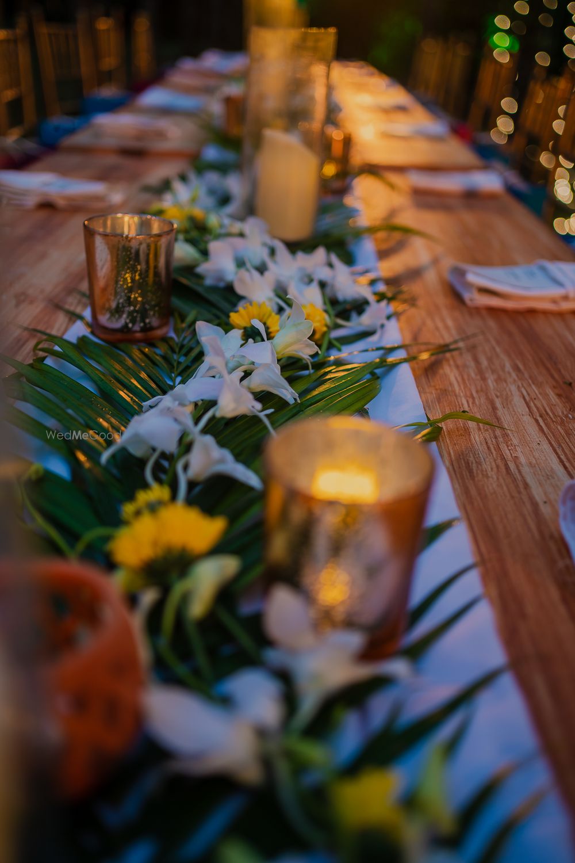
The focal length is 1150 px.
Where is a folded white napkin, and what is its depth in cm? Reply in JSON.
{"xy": [457, 182], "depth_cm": 173.1}
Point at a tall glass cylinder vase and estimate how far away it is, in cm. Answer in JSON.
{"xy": [286, 125], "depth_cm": 132.8}
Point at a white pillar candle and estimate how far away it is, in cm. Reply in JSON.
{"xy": [286, 186], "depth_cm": 132.4}
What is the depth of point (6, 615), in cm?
66.9
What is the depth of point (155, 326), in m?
1.06
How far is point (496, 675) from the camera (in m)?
0.76
